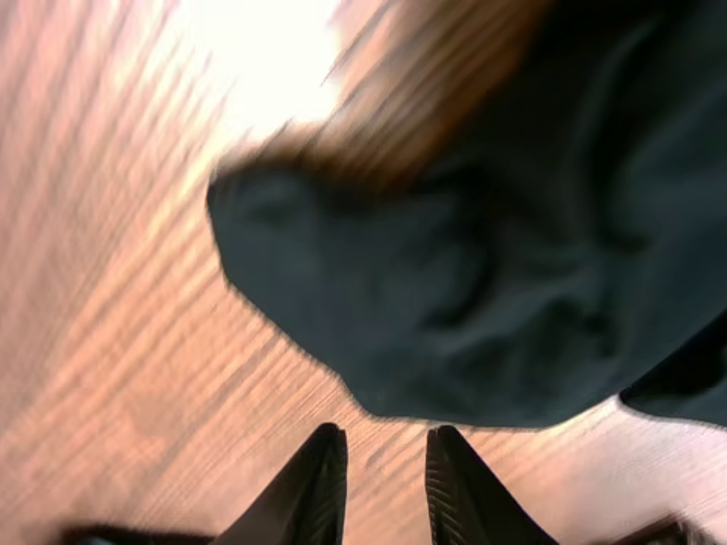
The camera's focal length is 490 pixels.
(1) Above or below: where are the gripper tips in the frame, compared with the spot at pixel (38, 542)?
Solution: above
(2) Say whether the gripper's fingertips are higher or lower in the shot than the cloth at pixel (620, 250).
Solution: lower
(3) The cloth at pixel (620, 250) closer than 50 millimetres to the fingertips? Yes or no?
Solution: no
